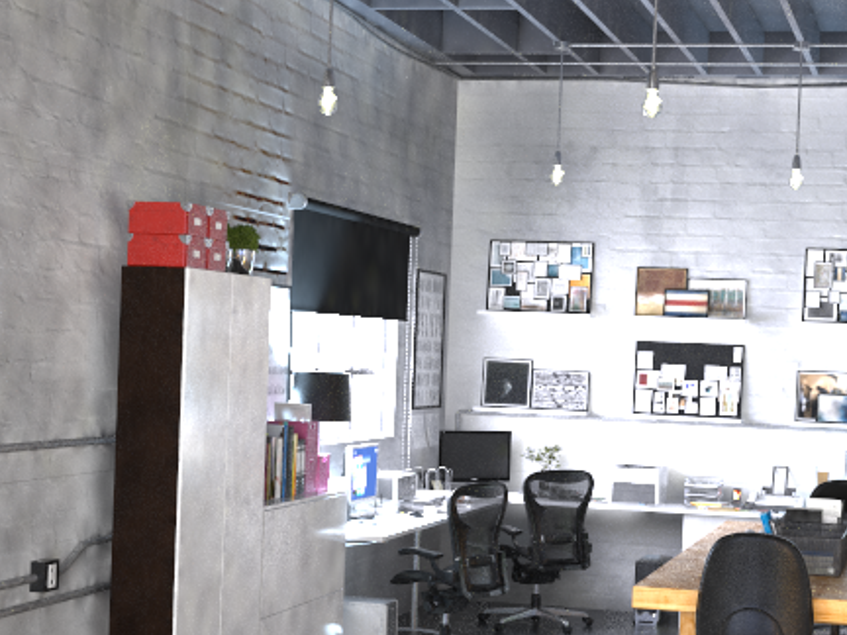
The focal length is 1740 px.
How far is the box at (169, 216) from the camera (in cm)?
704.8
